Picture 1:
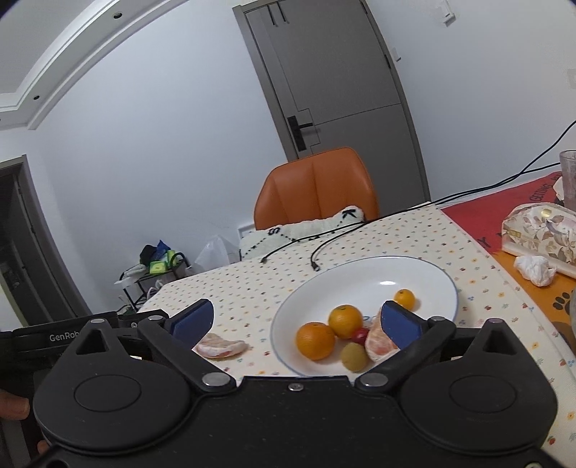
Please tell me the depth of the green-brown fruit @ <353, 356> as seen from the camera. 226 mm
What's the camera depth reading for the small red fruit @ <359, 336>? 250 mm
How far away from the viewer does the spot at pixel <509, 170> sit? 749 mm
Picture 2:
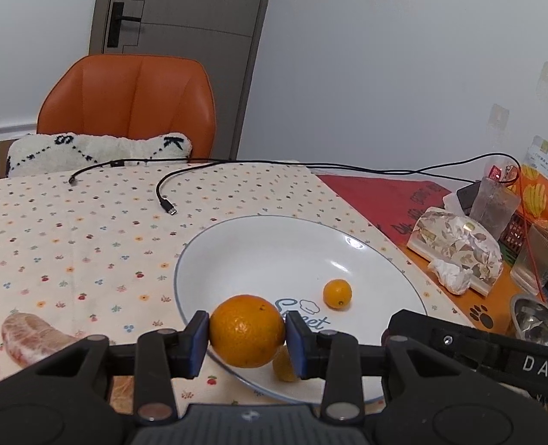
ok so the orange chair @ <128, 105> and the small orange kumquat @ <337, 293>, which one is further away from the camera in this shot The orange chair
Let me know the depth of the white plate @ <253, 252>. 294 mm
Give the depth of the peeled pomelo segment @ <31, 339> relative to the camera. 152 mm
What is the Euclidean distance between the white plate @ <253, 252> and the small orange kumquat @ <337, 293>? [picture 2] 86 mm
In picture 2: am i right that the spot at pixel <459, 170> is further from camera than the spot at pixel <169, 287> Yes
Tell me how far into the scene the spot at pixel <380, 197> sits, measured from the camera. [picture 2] 569 mm
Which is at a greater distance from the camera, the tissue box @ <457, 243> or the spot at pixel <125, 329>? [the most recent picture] The tissue box @ <457, 243>
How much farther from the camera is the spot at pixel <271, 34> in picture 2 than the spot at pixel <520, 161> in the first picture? 793 mm
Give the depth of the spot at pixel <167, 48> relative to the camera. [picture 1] 1427 mm
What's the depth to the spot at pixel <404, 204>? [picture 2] 577 mm
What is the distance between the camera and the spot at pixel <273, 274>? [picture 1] 512 mm
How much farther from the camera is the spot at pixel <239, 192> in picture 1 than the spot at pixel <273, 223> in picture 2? 1489 mm
